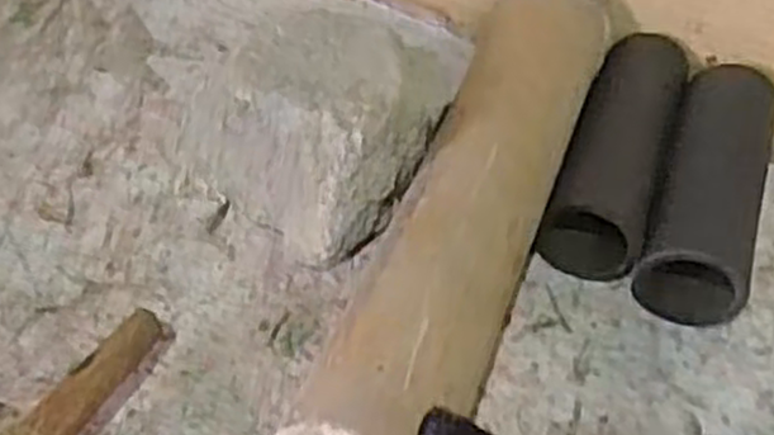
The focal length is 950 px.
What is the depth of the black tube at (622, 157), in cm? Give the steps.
Opposite edges: (665, 35), (577, 278)
Actual span ≈ 15.5 cm
Span in pixels = √((665 − 577)² + (278 − 35)²) = 258 px
Distance = focal length × actual span ÷ span in pixels = 950 × 15.5 ÷ 258 = 57.1 cm
